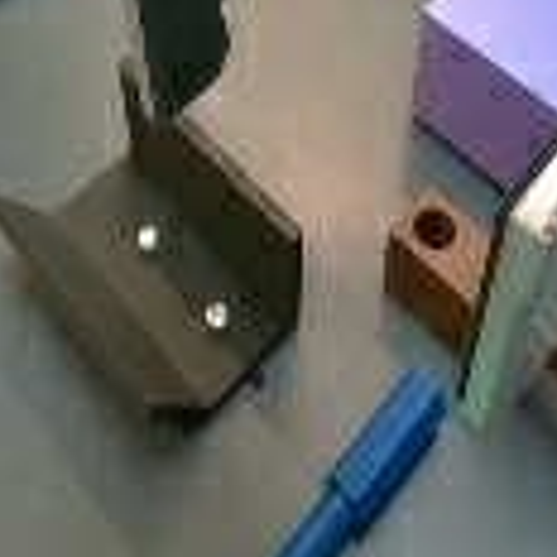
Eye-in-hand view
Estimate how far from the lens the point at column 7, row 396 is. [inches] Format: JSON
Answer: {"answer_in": 13.2}
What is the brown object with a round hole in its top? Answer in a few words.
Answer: A rectangular block
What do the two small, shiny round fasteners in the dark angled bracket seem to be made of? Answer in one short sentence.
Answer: They seem to be made of metal.
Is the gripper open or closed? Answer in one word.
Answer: Open
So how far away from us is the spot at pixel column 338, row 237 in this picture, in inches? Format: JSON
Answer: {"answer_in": 14.9}
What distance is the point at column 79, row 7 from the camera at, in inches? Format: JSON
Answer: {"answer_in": 18.4}
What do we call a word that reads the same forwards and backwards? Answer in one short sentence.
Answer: It is called a palindrome.
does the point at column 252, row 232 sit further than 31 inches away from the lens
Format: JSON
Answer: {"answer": false}
